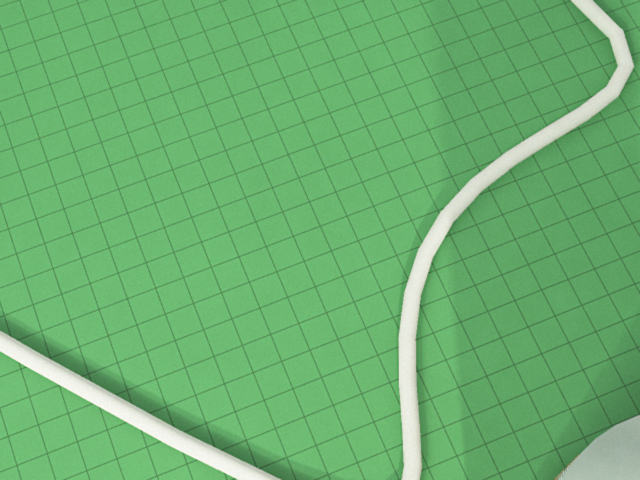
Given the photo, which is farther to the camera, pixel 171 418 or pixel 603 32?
pixel 603 32

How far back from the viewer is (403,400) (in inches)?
13.04

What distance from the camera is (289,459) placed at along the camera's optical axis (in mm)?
329

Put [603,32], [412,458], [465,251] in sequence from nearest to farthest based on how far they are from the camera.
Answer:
[412,458] < [465,251] < [603,32]

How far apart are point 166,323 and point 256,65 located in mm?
98

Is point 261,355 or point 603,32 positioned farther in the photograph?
point 603,32

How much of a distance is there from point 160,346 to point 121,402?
22 millimetres

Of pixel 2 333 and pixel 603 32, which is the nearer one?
pixel 2 333

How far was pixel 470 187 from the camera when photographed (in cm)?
35.8

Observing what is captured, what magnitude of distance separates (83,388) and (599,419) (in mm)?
157

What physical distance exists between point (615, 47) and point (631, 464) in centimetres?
21.5

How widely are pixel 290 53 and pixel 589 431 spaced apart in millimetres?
162

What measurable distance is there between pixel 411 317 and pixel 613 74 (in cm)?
11.4

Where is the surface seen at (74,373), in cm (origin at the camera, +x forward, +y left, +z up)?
(33.6, 7.5, -4.1)

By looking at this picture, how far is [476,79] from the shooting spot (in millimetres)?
380

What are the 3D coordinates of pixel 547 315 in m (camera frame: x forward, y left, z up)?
(0.346, -0.072, -0.024)

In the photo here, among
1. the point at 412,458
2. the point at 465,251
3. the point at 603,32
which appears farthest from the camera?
the point at 603,32

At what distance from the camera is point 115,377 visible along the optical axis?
33.9 cm

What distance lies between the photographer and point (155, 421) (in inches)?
12.95

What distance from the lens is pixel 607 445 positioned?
212 millimetres

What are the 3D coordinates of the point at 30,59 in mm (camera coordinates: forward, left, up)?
(384, 101, 63)

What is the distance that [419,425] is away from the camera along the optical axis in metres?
0.329

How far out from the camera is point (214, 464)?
324 mm
